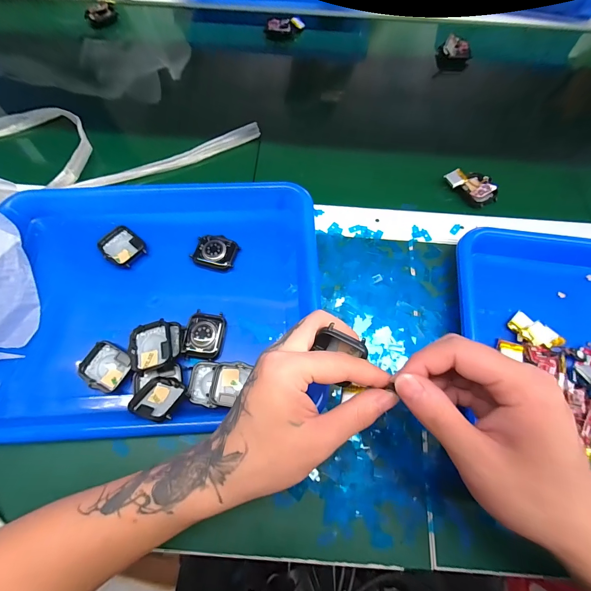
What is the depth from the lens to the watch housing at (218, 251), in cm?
33.1
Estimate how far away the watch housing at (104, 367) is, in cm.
28.8
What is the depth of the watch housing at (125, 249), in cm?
33.1
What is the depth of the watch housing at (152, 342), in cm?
28.9
